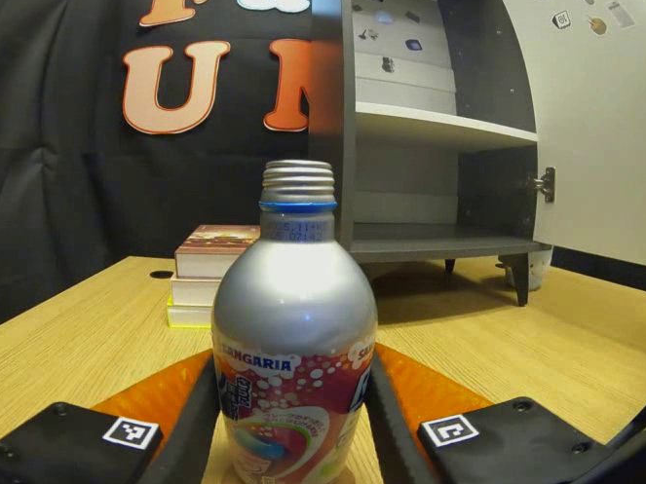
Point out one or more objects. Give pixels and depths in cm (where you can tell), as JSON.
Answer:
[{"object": "bottle", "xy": [294, 341], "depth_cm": 9.2}, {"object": "open cabinet", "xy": [429, 106]}]

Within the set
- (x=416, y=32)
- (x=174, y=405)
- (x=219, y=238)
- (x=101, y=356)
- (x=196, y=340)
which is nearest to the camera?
(x=174, y=405)

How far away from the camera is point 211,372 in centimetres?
11.8

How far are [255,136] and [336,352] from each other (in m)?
0.758

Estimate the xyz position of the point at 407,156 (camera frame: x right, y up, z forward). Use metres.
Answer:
(0.199, 0.218, 0.672)

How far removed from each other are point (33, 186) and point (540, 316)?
126.7 centimetres

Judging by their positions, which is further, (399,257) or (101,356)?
(399,257)

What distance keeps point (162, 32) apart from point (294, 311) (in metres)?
1.000

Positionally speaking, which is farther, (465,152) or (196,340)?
(465,152)

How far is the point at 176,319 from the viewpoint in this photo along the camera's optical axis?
15.54 inches

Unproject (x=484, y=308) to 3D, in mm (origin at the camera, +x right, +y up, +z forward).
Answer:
(311, -151, 531)

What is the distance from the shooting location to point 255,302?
97mm

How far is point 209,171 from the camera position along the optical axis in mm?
756

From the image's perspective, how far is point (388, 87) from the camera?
24.84 inches

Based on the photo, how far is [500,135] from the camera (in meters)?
0.431

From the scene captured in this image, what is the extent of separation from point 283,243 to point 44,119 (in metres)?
1.000

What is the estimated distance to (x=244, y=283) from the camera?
102 millimetres

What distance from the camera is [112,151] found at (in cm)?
70.1
